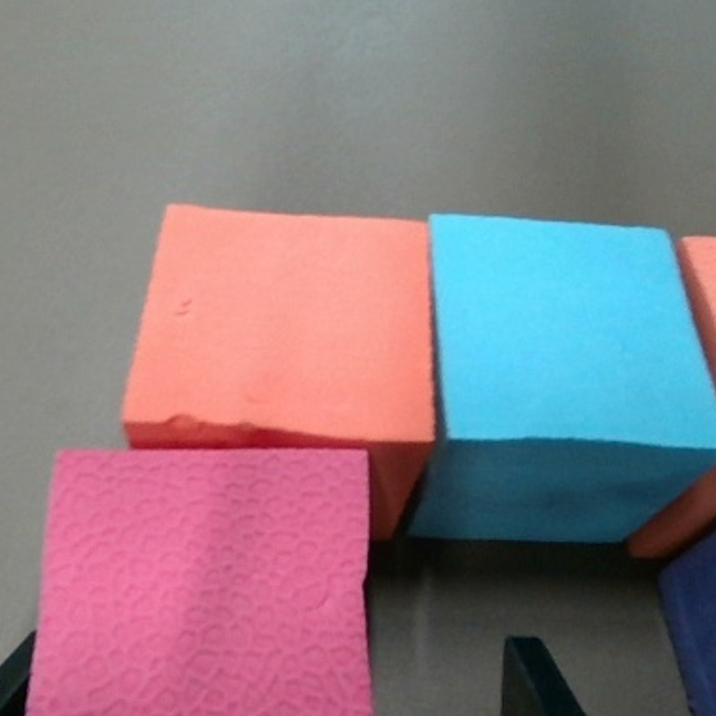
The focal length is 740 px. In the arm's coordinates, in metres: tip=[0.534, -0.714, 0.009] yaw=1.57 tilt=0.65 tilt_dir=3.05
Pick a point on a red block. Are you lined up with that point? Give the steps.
Red block: pixel (201, 624)
Spot straight below the gripper: (289, 674)
Gap right in the picture: about -0.014 m
Gap up in the picture: about -0.001 m
Picture right, in the arm's axes = (cos(yaw), sin(yaw)) = (cos(1.57), sin(1.57)) = (0.001, 1.000)
Picture up, in the arm's axes = (-sin(yaw), cos(yaw)) = (-1.000, 0.001)
Move = gap right * picture right + gap up * picture up = -0.014 * (0.001, 1.000) + (-0.001) * (-1.000, 0.001) = (0.001, -0.014) m
Goal = tip + move = (0.534, -0.714) + (0.001, -0.014) = (0.535, -0.728) m
Length of the move = sqrt(0.001^2 + (-0.014)^2) = 0.014 m
Lined up (within 0.02 m)? 0.014 < 0.02, so yes
